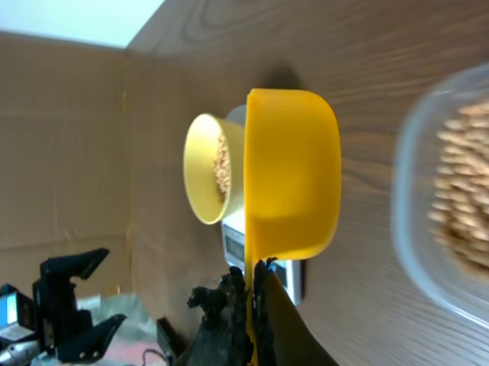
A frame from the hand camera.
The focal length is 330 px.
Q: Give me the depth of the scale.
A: 347 millimetres.
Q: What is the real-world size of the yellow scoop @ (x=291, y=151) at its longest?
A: Probably 59 millimetres.
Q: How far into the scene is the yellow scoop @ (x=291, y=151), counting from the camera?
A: About 109 millimetres from the camera.
